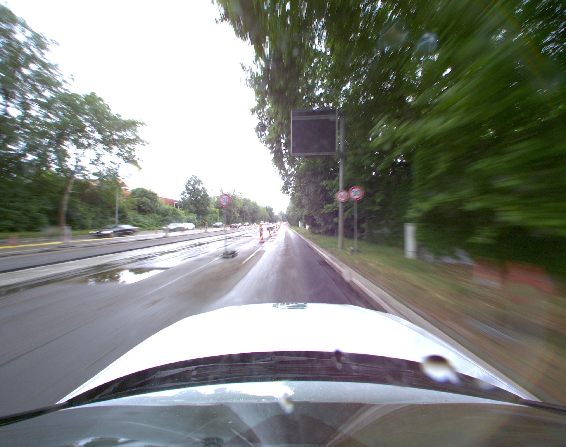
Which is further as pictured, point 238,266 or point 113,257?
point 113,257

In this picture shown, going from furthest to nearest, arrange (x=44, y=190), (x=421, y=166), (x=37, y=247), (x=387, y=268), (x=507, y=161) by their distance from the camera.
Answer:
(x=44, y=190) > (x=37, y=247) > (x=421, y=166) > (x=387, y=268) > (x=507, y=161)

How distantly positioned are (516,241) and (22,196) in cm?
3561

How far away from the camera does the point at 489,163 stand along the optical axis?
13.2 ft

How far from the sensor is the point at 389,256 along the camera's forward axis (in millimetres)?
7637

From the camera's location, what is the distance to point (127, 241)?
16.3 meters

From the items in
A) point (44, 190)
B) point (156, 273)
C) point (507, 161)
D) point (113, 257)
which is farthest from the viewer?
point (44, 190)

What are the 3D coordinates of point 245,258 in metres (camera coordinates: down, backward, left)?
(1.61, -9.41, 1.86)

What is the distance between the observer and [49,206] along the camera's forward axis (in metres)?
23.0

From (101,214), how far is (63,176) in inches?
260

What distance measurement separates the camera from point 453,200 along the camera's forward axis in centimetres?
735

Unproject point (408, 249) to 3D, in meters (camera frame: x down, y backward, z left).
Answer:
(1.07, -8.43, -4.82)

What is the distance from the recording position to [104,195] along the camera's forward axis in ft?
99.4

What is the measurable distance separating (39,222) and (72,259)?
2094cm

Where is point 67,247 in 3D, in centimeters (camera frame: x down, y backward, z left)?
(153, -1276, 1320)

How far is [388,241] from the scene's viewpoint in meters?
12.0

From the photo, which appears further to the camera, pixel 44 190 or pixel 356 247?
pixel 44 190

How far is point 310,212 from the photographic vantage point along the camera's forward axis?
2311cm

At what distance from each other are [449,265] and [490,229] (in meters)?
2.14

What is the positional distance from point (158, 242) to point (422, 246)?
57.1 feet

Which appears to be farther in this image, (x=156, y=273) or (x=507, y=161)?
(x=156, y=273)

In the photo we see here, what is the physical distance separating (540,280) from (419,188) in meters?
4.00

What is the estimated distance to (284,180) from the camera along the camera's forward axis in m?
30.6
